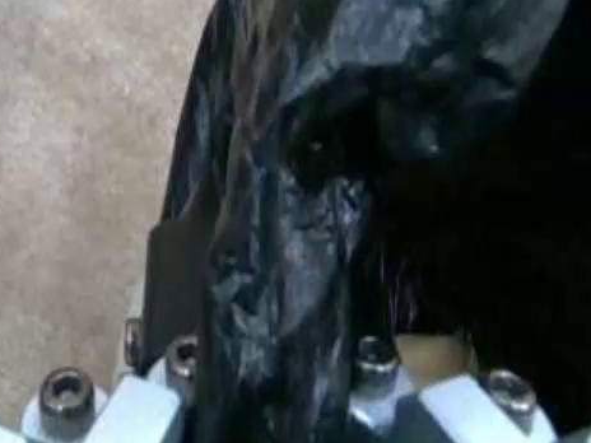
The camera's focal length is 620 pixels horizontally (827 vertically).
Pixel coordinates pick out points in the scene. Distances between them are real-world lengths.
**Question:** Could you work out the distance between pixel column 46, row 288 and pixel column 28, row 7?
**Answer:** approximately 217mm

**Question:** Distance from camera to pixel column 80, row 175 minus distance to pixel column 168, row 292: what is it?
**Answer:** approximately 367mm

**Question:** Say whether pixel column 46, row 288 sits closer to the lens than pixel column 52, row 45 does. Yes or no?
**Answer:** yes

**Question:** the depth at pixel column 28, row 7?
**Answer:** approximately 530mm

**Question:** Check whether the distance from the camera to pixel column 65, row 420 is below 210mm. Yes or no?
**Answer:** yes

